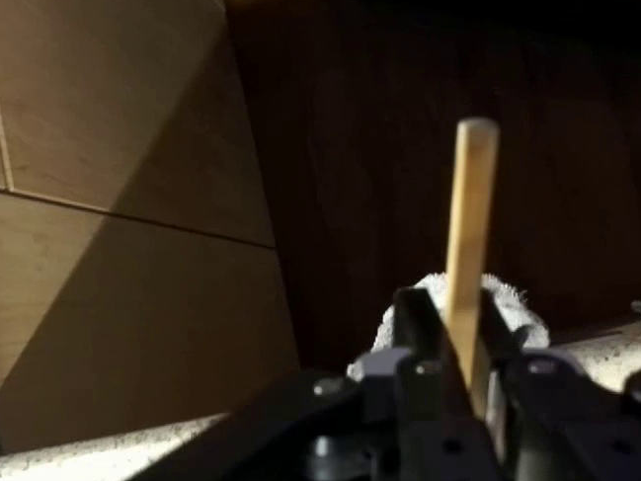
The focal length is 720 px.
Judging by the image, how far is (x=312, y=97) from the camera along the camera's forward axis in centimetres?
124.5

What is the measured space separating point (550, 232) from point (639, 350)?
850mm

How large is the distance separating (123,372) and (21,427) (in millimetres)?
149

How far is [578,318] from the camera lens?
3.659ft

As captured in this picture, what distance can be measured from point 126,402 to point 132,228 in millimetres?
179

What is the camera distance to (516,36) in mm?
1182

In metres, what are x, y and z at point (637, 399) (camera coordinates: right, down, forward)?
(0.052, 0.026, 0.117)

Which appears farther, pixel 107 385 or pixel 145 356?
pixel 145 356

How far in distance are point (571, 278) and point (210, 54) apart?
0.646m

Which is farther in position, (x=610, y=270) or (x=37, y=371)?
(x=610, y=270)

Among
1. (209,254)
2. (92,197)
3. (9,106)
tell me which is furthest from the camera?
(209,254)

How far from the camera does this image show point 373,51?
1233mm

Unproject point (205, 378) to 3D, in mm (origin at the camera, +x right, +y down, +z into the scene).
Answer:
(-125, 151, 784)

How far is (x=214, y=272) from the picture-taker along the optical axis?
88.8cm

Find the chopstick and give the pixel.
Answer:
(471, 212)

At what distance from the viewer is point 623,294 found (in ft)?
3.621

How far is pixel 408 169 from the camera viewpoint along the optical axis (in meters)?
1.204

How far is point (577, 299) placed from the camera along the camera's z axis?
1.119 meters
